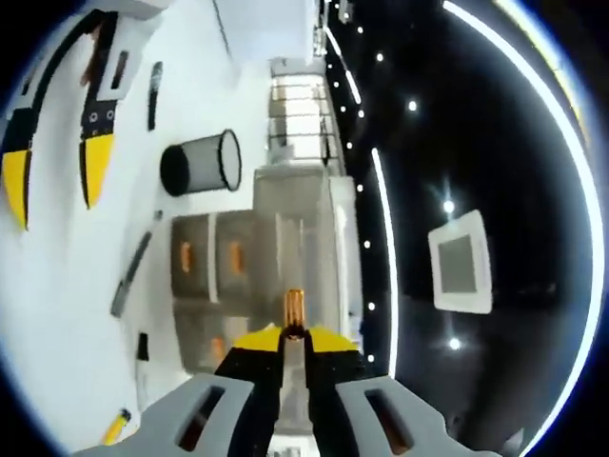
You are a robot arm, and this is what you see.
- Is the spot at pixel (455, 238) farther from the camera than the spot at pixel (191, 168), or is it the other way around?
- the spot at pixel (455, 238)
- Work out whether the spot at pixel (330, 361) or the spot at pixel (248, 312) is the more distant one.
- the spot at pixel (248, 312)
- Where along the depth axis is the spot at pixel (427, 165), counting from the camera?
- roughly 221 centimeters
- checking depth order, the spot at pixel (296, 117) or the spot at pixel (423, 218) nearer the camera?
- the spot at pixel (423, 218)
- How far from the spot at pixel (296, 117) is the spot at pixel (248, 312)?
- roughly 587 centimeters
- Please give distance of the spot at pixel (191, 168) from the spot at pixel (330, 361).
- roughly 25 centimeters
